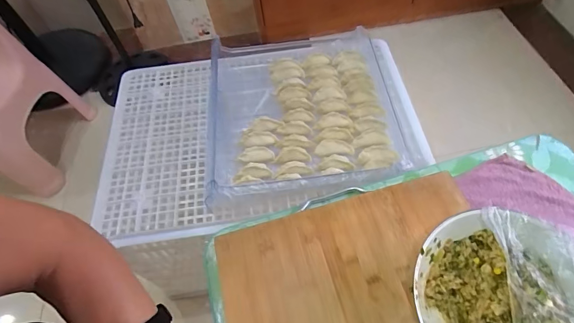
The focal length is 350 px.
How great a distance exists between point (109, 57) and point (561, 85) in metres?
1.788

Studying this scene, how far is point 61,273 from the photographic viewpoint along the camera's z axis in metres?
0.302

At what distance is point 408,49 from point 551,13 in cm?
53.1

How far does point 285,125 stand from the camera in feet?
2.338

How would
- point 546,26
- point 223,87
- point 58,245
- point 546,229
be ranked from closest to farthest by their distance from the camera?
point 58,245, point 546,229, point 223,87, point 546,26

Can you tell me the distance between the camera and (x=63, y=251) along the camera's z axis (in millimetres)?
300

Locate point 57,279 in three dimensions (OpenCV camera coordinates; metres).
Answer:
(-0.189, 0.097, 0.303)

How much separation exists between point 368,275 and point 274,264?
12.2 centimetres

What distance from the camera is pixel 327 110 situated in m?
0.733

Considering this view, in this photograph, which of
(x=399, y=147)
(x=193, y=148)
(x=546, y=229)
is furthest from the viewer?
(x=193, y=148)

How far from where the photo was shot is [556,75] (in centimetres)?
132.6

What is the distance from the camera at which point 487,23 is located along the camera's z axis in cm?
136.1

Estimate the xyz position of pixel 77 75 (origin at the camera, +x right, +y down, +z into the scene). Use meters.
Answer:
(-0.760, -0.314, 1.310)

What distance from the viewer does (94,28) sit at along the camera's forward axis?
1.388 m

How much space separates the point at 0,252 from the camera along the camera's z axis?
0.265 m

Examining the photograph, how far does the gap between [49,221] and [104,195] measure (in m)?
0.430

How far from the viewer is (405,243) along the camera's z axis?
0.457m

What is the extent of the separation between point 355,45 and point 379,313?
0.620 m

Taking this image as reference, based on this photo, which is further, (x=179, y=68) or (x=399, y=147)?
(x=179, y=68)

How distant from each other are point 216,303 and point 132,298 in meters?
0.169

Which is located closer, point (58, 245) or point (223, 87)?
point (58, 245)

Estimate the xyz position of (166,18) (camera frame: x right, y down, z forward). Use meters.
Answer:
(-0.446, -0.531, 1.314)
